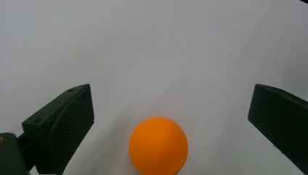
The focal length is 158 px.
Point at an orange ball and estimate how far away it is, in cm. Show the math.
Pixel: (158, 145)
Endpoints: (128, 145), (187, 145)
Size in pixels = 187 - 128 = 59 px
Physical size ≈ 3.8 cm
Depth = focal length × physical size / size in pixels = 158 × 3.8 / 59 = 10.2 cm
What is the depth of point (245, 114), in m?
0.155
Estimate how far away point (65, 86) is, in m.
0.142
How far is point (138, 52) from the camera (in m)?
0.172
